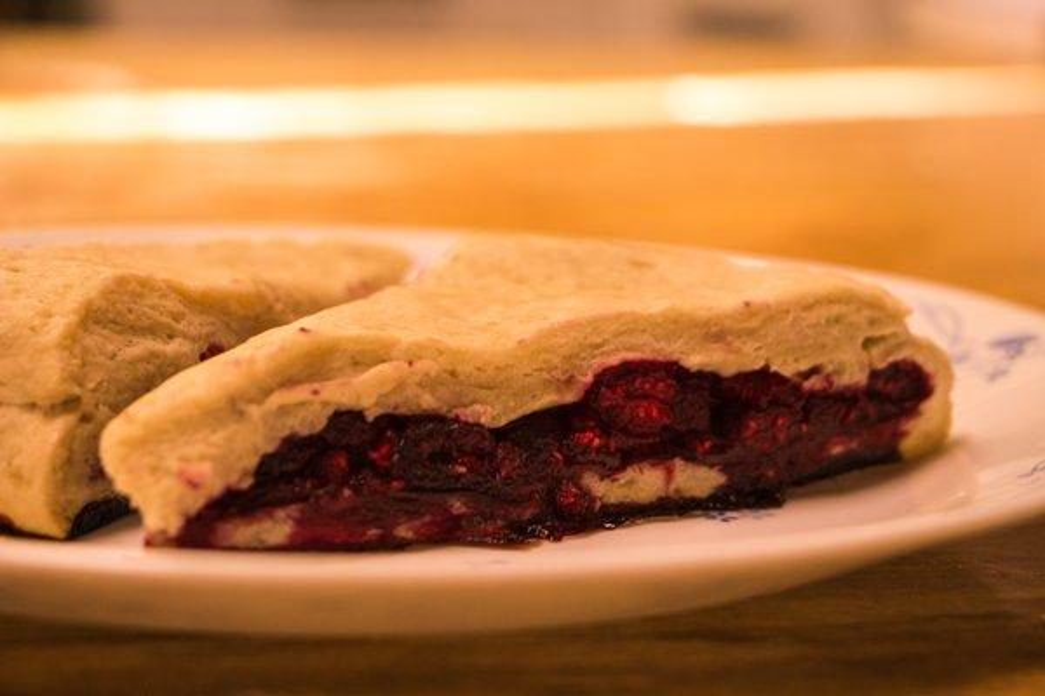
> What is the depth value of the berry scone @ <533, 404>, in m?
Roughly 0.268 m from the viewpoint.
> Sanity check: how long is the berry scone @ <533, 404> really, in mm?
I'd put the berry scone @ <533, 404> at 110 mm.
